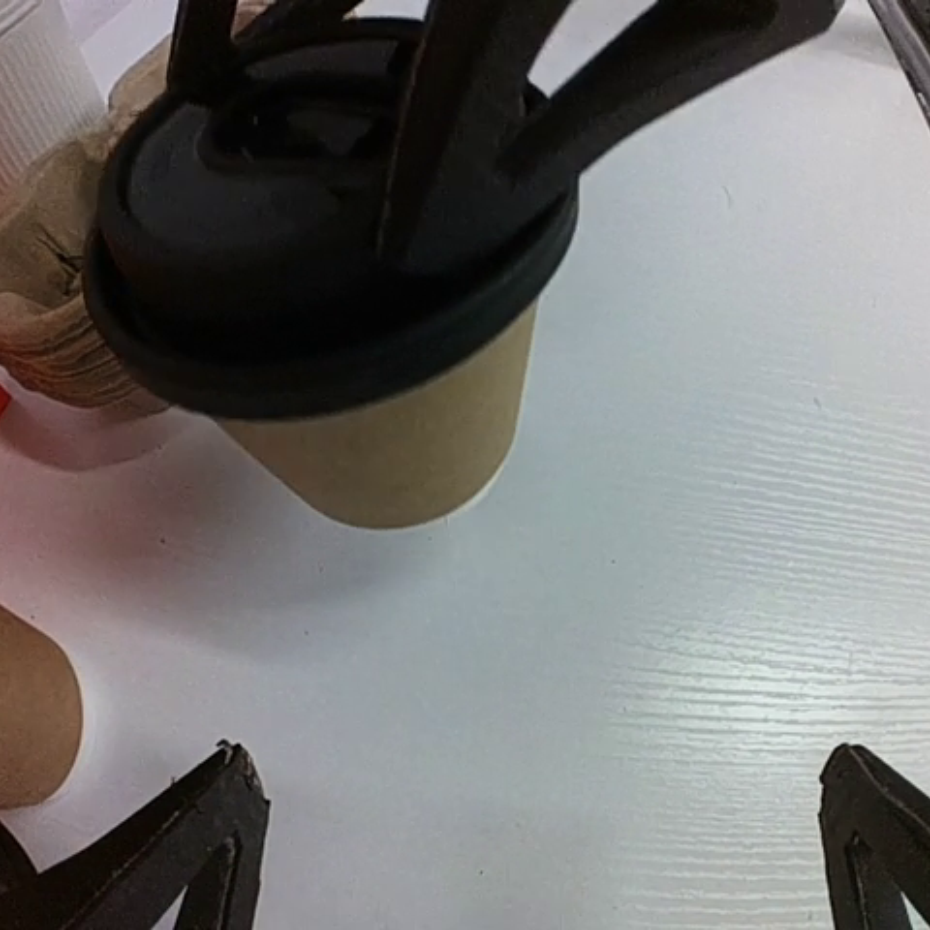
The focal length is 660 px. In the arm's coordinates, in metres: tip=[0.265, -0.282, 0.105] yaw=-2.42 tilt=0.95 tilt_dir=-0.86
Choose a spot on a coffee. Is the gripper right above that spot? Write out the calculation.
Coffee: pixel (343, 291)
Going straight down, the gripper lands at: (542, 792)
Gap right in the picture ≈ -0.026 m
Gap up in the picture ≈ 0.056 m
Picture right, in the arm's axes = (cos(yaw), sin(yaw)) = (cos(-2.42), sin(-2.42)) = (-0.751, -0.661)
Picture up, in the arm's axes = (-sin(yaw), cos(yaw)) = (0.661, -0.751)
Move = gap right × picture right + gap up × picture up = -0.026 × (-0.751, -0.661) + 0.056 × (0.661, -0.751) = (0.057, -0.025) m
New position = tip + move = (0.265, -0.282) + (0.057, -0.025) = (0.322, -0.307) m
Distance to move = √(0.057² + (-0.025)²) = 0.062 m
Lined up (within 0.02 m)? 0.062 ≥ 0.02, so no
